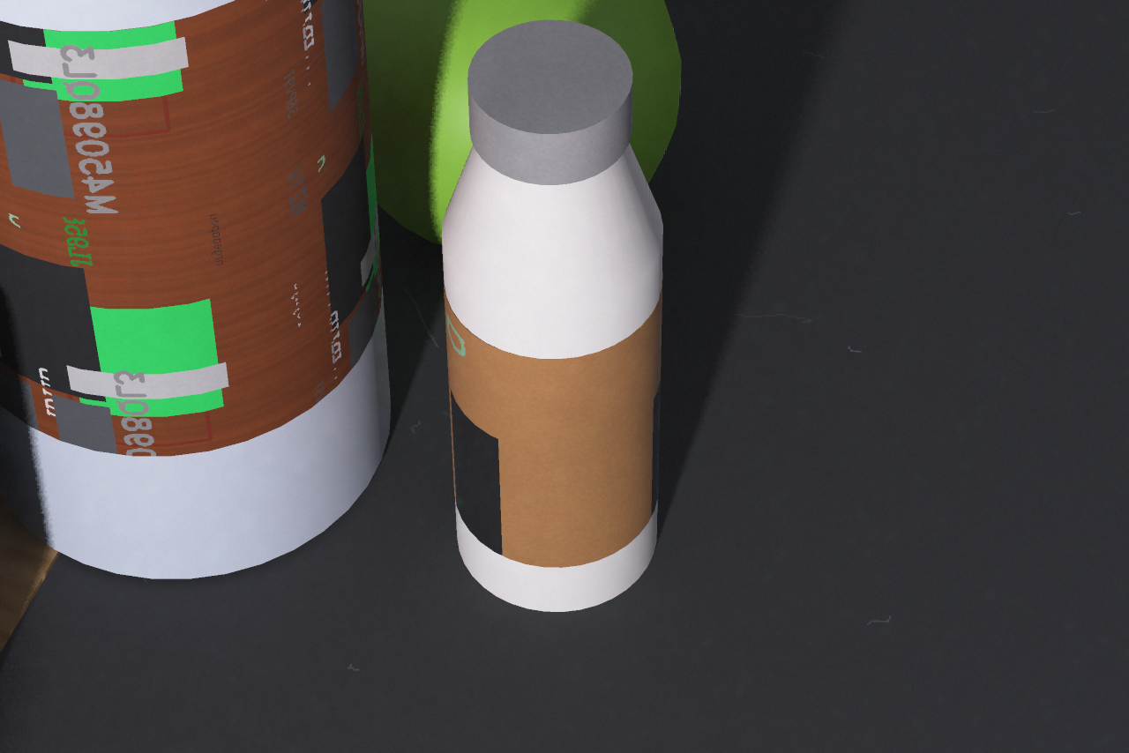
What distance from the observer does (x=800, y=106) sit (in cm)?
79.4

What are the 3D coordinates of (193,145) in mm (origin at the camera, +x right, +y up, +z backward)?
(-67, 42, -609)

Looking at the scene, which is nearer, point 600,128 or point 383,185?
point 600,128

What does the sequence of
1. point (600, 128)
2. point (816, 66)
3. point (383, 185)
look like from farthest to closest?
1. point (816, 66)
2. point (383, 185)
3. point (600, 128)

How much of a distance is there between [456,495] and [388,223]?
0.326 ft

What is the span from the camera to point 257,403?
2.188 ft

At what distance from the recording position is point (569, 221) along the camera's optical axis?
61.7 centimetres

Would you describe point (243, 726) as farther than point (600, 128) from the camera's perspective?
Yes

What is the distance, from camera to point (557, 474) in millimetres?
662

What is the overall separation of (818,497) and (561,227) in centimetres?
12.4

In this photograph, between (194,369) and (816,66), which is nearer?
(194,369)

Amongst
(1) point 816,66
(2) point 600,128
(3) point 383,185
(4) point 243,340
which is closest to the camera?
(2) point 600,128

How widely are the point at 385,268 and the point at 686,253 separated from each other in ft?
0.224

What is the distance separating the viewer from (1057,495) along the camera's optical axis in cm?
71.5

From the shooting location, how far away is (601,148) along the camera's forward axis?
0.608m

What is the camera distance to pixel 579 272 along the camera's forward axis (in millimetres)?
623

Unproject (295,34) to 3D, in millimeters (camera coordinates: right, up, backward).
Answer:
(-49, 62, -607)

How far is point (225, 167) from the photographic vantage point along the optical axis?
0.617 m

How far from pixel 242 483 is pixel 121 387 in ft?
0.130

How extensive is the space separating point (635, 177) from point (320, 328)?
78mm

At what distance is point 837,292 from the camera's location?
75.5 cm

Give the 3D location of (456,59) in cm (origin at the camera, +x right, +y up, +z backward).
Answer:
(-2.3, 6.7, -71.0)

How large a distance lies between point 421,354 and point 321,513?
5.5 centimetres
